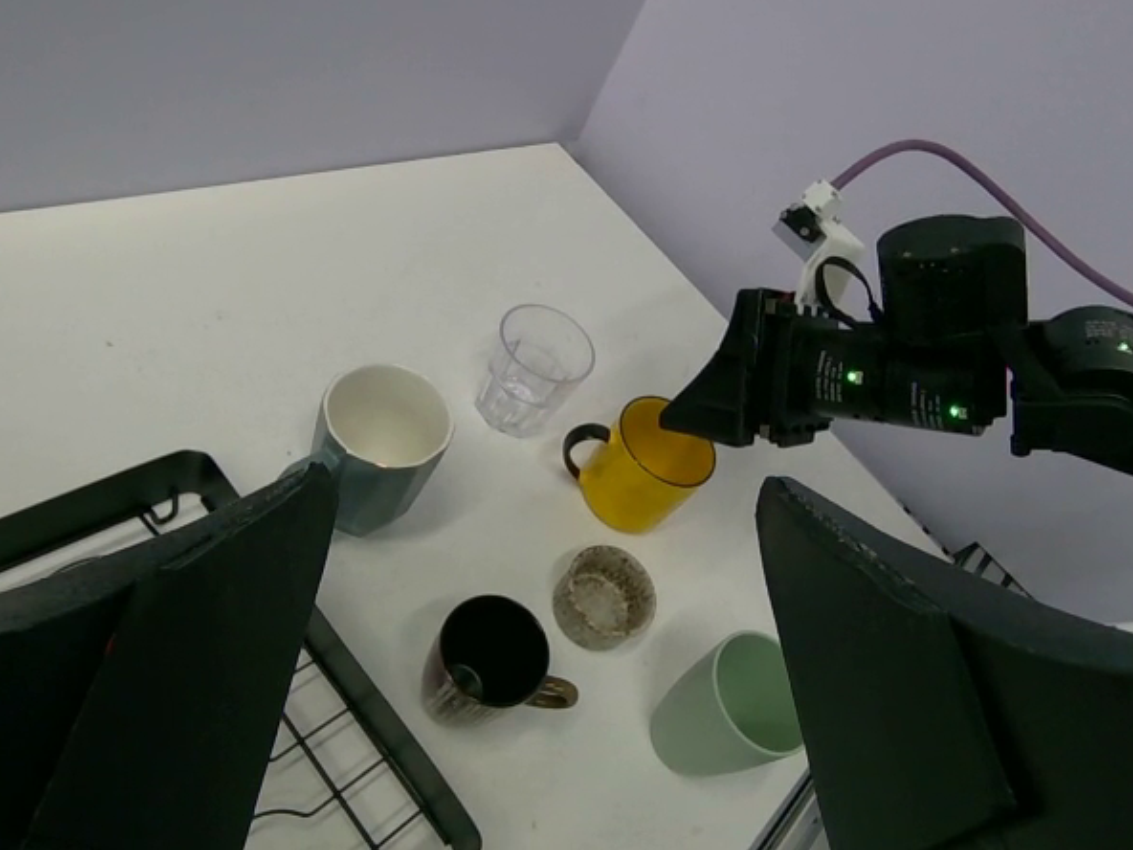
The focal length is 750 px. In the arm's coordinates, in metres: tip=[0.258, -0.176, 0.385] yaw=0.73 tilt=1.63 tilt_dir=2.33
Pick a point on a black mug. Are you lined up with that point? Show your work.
Black mug: pixel (488, 661)
Going straight down, the gripper lands: below the image
Error right in the image: about 0.094 m
Error up in the image: about 0.117 m
Image right, in the arm's axes = (cos(yaw), sin(yaw)) = (cos(0.73), sin(0.73)) = (0.745, 0.667)
Image up, in the arm's axes = (-sin(yaw), cos(yaw)) = (-0.667, 0.745)
Move = error right * image right + error up * image up = 0.094 * (0.745, 0.667) + 0.117 * (-0.667, 0.745) = (-0.008, 0.150) m
Target = tip + move = (0.258, -0.176) + (-0.008, 0.150) = (0.250, -0.026) m
Length of the move = sqrt((-0.008)^2 + 0.150^2) = 0.150 m
Lined up (within 0.02 m)? 0.150 >= 0.02, so no
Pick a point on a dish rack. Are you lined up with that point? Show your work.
Dish rack: pixel (353, 785)
Going straight down, the gripper lands: below the image
Error right in the image: about 0.028 m
Error up in the image: about 0.040 m
Image right, in the arm's axes = (cos(yaw), sin(yaw)) = (cos(0.73), sin(0.73)) = (0.745, 0.667)
Image up, in the arm's axes = (-sin(yaw), cos(yaw)) = (-0.667, 0.745)
Move = error right * image right + error up * image up = 0.028 * (0.745, 0.667) + 0.040 * (-0.667, 0.745) = (-0.006, 0.048) m
Target = tip + move = (0.258, -0.176) + (-0.006, 0.048) = (0.252, -0.128) m
Length of the move = sqrt((-0.006)^2 + 0.048^2) = 0.048 m
Lined up (within 0.02 m)? 0.048 >= 0.02, so no
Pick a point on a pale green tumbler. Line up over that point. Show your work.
Pale green tumbler: pixel (726, 718)
Going straight down, the gripper lands: below the image
Error right in the image: about 0.224 m
Error up in the image: about 0.078 m
Image right, in the arm's axes = (cos(yaw), sin(yaw)) = (cos(0.73), sin(0.73)) = (0.745, 0.667)
Image up, in the arm's axes = (-sin(yaw), cos(yaw)) = (-0.667, 0.745)
Move = error right * image right + error up * image up = 0.224 * (0.745, 0.667) + 0.078 * (-0.667, 0.745) = (0.115, 0.208) m
Target = tip + move = (0.258, -0.176) + (0.115, 0.208) = (0.373, 0.032) m
Length of the move = sqrt(0.115^2 + 0.208^2) = 0.238 m
Lined up before the move (within 0.02 m)? 0.238 >= 0.02, so no
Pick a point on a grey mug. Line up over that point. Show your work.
Grey mug: pixel (381, 437)
Going straight down, the gripper lands: below the image
Error right in the image: about -0.008 m
Error up in the image: about 0.240 m
Image right, in the arm's axes = (cos(yaw), sin(yaw)) = (cos(0.73), sin(0.73)) = (0.745, 0.667)
Image up, in the arm's axes = (-sin(yaw), cos(yaw)) = (-0.667, 0.745)
Move = error right * image right + error up * image up = -0.008 * (0.745, 0.667) + 0.240 * (-0.667, 0.745) = (-0.166, 0.173) m
Target = tip + move = (0.258, -0.176) + (-0.166, 0.173) = (0.092, -0.003) m
Length of the move = sqrt((-0.166)^2 + 0.173^2) = 0.240 m
Lined up before the move (within 0.02 m)? 0.240 >= 0.02, so no
